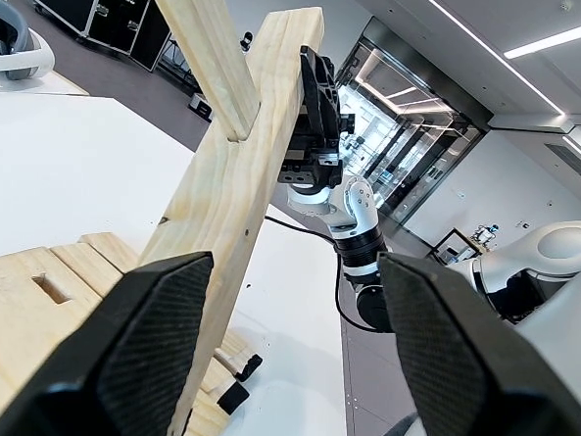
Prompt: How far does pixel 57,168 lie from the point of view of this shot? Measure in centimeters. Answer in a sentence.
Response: The range from the camera to pixel 57,168 is 42.3 centimeters.

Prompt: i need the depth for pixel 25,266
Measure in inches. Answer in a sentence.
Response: Pixel 25,266 has a depth from the camera of 10.0 inches.

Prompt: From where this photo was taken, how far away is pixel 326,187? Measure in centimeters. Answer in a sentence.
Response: Looking through the camera, pixel 326,187 is about 32.1 centimeters away.

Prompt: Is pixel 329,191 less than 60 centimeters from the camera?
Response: yes

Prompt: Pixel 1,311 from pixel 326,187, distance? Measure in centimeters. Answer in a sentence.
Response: A straight line from pixel 1,311 to pixel 326,187 would be 29.2 centimeters long.

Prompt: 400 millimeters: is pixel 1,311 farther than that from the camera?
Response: no

